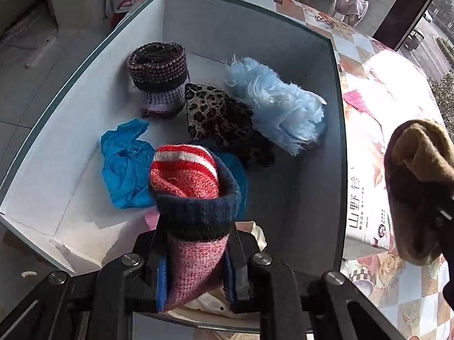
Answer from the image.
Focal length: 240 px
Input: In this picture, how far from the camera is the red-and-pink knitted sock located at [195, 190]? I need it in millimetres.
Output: 95 millimetres
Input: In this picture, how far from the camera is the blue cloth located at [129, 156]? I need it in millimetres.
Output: 213 millimetres
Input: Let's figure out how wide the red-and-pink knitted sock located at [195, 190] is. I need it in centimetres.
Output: 2.6 centimetres
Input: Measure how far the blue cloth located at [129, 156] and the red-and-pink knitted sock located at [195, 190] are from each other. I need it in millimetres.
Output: 132 millimetres
